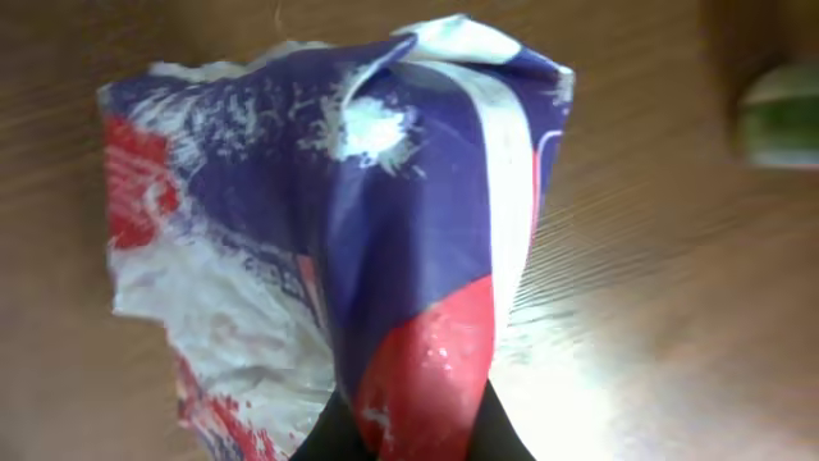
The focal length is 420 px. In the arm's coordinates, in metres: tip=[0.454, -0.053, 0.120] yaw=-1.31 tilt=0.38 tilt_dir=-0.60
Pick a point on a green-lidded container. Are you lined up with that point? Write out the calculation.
Green-lidded container: at (781, 103)
Where the gripper would land: (335, 251)
Offset right in the image ≈ 0.277 m
Offset up in the image ≈ 0.084 m
Image right, in the arm's axes = (cos(yaw), sin(yaw)) = (cos(-1.31), sin(-1.31)) = (0.258, -0.966)
Image up, in the arm's axes = (-sin(yaw), cos(yaw)) = (0.966, 0.258)
Move = offset right * image right + offset up * image up = 0.277 * (0.258, -0.966) + 0.084 * (0.966, 0.258) = (0.153, -0.246) m
Goal = tip + move = (0.454, -0.053) + (0.153, -0.246) = (0.607, -0.299) m
Distance to move = sqrt(0.153^2 + (-0.246)^2) = 0.290 m
Lined up (within 0.02 m)? 0.290 >= 0.02, so no
